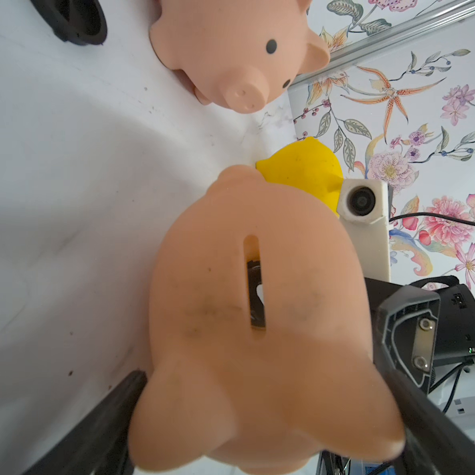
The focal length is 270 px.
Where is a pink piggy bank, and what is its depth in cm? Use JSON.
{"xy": [241, 45], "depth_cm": 16.2}
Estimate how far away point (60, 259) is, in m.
0.098
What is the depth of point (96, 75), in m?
0.131
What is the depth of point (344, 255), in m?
0.092
